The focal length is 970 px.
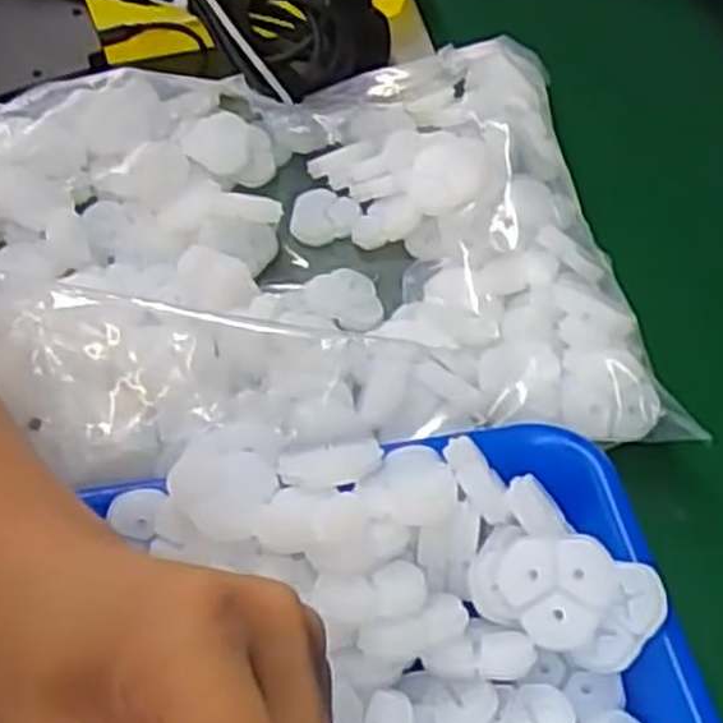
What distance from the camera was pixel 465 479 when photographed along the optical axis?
34.1 centimetres

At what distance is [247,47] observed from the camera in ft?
1.756

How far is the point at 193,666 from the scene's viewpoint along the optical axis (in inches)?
7.36

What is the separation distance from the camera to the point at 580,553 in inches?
12.32

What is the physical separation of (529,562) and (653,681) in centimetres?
5.4

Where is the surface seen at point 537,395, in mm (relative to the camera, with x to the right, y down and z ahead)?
(70, 13, 384)

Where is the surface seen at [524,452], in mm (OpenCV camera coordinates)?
(63, 35, 371)

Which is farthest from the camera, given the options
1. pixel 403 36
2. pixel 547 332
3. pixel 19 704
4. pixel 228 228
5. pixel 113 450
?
pixel 403 36

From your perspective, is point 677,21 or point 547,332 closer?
point 547,332

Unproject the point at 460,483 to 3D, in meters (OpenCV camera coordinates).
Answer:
(0.035, 0.043, 0.340)

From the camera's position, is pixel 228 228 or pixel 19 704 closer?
pixel 19 704

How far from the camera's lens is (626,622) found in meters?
0.309

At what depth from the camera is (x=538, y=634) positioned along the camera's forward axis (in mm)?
316

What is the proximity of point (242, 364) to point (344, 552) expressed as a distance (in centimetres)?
11.7

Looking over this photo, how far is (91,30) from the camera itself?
22.01 inches

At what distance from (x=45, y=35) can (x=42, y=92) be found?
0.234ft

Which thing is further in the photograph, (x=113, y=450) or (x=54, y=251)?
(x=54, y=251)

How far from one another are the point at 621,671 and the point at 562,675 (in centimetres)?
1.9

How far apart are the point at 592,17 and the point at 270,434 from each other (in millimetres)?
1005

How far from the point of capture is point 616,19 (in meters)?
1.182

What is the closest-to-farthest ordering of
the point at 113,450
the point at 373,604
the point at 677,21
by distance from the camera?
the point at 373,604
the point at 113,450
the point at 677,21

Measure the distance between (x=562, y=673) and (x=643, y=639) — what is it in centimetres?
3.0

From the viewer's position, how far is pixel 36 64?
548 millimetres
